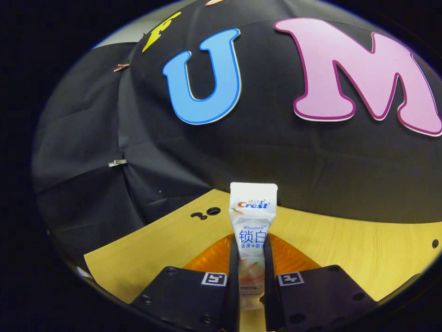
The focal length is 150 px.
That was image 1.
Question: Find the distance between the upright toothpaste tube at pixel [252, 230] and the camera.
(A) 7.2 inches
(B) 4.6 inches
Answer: B

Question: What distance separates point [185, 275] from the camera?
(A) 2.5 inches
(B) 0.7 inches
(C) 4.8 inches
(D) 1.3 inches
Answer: A

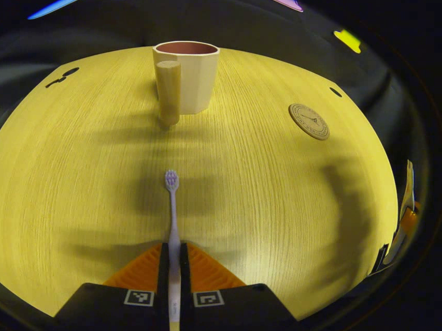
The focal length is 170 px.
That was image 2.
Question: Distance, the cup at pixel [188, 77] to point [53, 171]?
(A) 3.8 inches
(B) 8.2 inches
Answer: B

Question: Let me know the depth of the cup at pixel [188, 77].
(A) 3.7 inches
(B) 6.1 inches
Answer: B

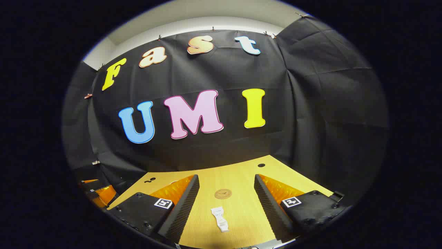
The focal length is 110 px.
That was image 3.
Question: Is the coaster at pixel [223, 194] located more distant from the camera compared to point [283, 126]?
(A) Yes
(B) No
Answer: B

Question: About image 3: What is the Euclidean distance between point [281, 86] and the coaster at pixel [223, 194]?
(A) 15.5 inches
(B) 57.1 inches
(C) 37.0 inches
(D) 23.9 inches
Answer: C

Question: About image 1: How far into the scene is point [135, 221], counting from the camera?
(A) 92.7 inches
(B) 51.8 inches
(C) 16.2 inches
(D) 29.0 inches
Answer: D

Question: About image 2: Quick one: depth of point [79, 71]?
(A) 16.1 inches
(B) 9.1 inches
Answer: B

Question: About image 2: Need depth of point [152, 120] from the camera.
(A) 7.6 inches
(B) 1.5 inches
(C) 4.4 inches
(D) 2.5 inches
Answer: A

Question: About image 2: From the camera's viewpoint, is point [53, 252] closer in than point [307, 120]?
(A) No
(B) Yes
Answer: B

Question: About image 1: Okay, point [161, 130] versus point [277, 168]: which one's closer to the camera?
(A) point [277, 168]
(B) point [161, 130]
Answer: A

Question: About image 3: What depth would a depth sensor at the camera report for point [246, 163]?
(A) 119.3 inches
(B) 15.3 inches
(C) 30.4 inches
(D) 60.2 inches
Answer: C

